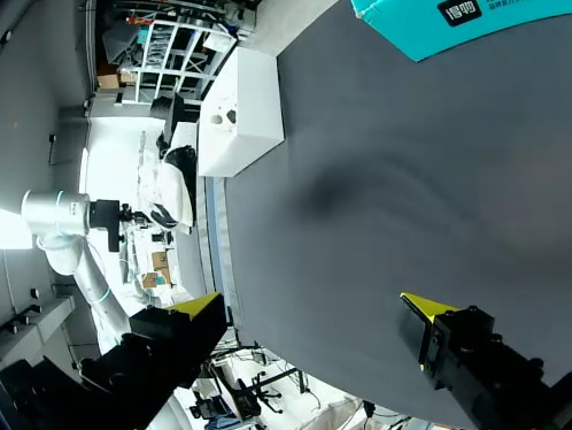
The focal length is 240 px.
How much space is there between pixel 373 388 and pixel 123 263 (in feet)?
5.232

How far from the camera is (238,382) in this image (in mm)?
2570

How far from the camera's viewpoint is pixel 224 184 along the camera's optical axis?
103.1 centimetres

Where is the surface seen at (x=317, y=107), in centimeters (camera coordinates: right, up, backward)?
(6.9, 24.8, -51.5)

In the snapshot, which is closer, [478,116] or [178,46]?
[478,116]

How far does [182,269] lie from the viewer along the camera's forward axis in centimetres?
231.9

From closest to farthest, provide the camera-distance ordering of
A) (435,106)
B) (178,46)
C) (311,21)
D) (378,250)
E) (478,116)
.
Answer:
(478,116) → (435,106) → (378,250) → (311,21) → (178,46)

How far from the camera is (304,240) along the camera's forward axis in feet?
1.905

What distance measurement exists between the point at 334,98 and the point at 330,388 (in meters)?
2.130

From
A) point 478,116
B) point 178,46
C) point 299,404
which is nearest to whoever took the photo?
point 478,116

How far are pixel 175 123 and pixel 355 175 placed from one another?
3368 mm

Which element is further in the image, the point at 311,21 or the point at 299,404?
the point at 299,404

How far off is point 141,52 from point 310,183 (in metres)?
3.864

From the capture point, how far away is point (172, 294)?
13.402 feet

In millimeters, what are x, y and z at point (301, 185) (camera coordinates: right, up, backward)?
(37, 71, -579)

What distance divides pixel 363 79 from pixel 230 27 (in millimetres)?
3156

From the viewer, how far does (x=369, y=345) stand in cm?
42.2

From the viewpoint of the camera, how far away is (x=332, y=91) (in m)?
0.472

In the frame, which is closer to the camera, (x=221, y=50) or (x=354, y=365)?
(x=354, y=365)

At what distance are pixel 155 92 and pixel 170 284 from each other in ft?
11.976

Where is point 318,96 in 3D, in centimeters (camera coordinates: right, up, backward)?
(7.1, 27.7, -51.0)

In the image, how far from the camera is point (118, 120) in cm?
377.7

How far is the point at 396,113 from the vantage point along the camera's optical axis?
0.352m
